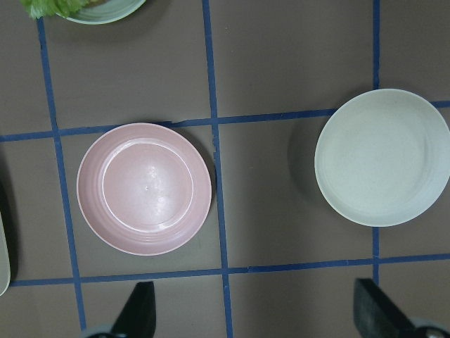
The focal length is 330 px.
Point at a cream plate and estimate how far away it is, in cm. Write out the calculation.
Pixel: (381, 157)
Edge pixels: (382, 89), (382, 227)
Span in the image = 227 - 89 = 138 px
Physical span: about 20.2 cm
Distance = focal length * physical span / span in the image = 330 * 20.2 / 138 = 48.3 cm
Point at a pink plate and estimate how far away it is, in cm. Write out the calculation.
Pixel: (144, 189)
Edge pixels: (76, 189), (211, 189)
Span in the image = 211 - 76 = 135 px
Physical span: about 20.3 cm
Distance = focal length * physical span / span in the image = 330 * 20.3 / 135 = 49.6 cm
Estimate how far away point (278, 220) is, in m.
0.514
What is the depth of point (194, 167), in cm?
49.9
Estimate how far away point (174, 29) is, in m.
0.473
